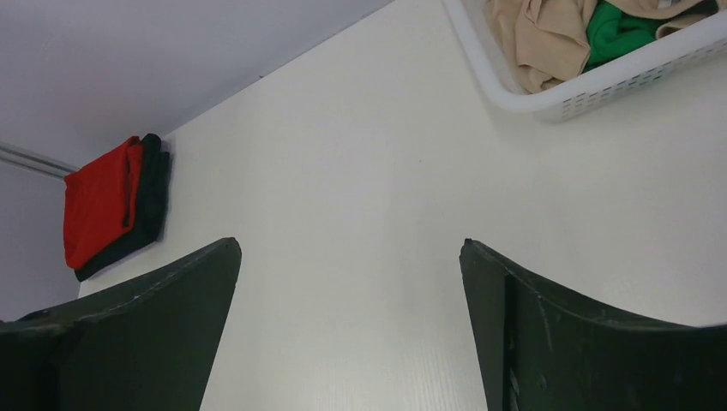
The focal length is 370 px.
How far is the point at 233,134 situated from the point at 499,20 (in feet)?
1.51

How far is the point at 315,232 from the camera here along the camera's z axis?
478mm

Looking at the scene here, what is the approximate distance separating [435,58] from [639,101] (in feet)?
0.75

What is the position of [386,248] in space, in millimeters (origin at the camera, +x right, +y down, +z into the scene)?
(30, 51, 416)

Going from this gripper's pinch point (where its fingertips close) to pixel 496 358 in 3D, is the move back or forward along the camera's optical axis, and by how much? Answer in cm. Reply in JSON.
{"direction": "back", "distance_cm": 4.4}

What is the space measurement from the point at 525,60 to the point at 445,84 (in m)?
0.11

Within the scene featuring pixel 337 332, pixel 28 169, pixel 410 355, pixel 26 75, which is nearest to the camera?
pixel 410 355

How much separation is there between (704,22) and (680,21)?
0.09 meters

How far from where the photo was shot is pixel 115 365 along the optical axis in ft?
0.25

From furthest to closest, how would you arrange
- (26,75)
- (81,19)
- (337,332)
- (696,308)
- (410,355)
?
(26,75) > (81,19) > (337,332) > (410,355) > (696,308)

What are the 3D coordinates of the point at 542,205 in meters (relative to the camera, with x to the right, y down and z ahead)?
(0.172, 0.002, 0.345)

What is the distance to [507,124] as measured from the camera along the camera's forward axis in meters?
0.39

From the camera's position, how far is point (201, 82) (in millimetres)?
668

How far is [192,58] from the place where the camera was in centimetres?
62.0

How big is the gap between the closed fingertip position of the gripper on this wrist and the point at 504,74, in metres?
0.24

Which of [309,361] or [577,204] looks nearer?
[577,204]

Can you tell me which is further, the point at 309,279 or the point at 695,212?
the point at 309,279

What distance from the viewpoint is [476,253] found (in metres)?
0.12

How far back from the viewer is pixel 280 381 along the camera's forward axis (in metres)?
0.43

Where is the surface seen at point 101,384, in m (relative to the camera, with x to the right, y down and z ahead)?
(-0.052, 0.036, 0.073)

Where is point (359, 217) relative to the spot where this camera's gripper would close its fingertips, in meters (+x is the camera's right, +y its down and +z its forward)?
(0.006, 0.000, 0.300)

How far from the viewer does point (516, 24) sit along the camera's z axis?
0.36 meters

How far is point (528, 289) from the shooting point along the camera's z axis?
3.53 inches

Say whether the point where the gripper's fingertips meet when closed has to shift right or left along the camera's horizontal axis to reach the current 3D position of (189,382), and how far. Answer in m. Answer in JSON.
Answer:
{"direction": "left", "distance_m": 0.044}

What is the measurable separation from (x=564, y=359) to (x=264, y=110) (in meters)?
0.61

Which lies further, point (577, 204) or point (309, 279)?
point (309, 279)

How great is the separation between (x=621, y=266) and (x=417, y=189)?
0.20 m
